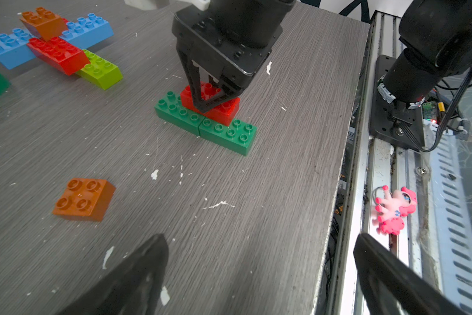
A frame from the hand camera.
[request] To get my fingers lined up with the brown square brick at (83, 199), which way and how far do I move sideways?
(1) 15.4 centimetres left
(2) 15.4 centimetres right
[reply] 1
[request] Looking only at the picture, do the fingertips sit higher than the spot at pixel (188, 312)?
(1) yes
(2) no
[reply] 1
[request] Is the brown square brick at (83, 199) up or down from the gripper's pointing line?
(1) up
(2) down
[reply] 2
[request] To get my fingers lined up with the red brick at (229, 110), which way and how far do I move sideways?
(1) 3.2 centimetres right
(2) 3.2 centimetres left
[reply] 2
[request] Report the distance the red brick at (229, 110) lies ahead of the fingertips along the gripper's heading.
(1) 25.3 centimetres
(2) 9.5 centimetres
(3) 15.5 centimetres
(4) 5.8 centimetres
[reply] 3
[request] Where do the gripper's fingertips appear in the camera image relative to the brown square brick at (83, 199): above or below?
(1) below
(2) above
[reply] 1
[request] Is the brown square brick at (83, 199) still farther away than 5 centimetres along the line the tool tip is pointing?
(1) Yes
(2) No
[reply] 1
